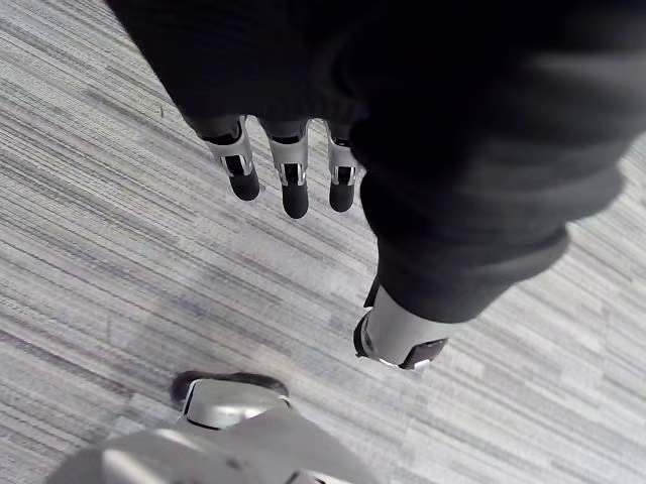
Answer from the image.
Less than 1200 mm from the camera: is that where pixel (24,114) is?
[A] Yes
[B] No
[A]
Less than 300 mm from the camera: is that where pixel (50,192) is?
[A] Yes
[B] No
[B]
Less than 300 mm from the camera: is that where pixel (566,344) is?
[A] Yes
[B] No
[B]
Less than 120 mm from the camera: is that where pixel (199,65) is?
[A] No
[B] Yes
[B]
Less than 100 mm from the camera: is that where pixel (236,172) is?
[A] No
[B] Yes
[A]
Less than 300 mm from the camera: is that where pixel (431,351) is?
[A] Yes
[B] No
[A]
